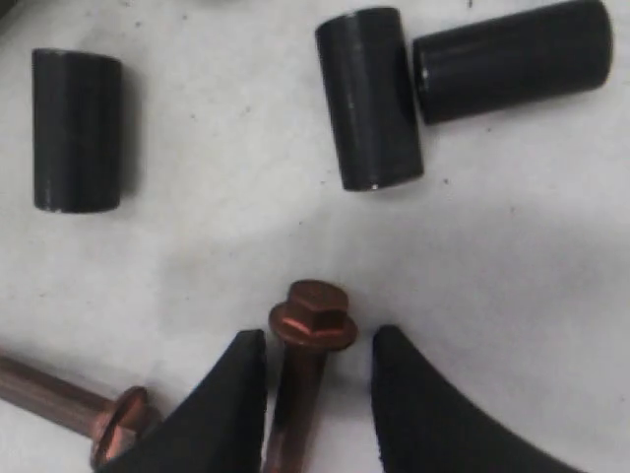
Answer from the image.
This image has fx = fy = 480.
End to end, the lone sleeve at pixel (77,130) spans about 0.031 metres.
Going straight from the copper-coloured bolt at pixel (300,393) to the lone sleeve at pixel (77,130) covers 0.073 metres.
